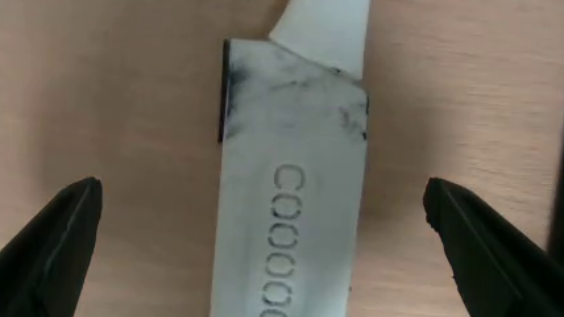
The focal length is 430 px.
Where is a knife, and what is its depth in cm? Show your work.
Location: (295, 307)
Edge pixels: (220, 190), (359, 198)
Apparent size = √((359 - 220)² + (198 - 190)²) = 139 px
Real size ≈ 4.6 cm
Distance = focal length × real size / apparent size = 430 × 4.6 / 139 = 14.2 cm
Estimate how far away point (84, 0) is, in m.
0.141
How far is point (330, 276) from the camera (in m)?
0.143
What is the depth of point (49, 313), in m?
0.085
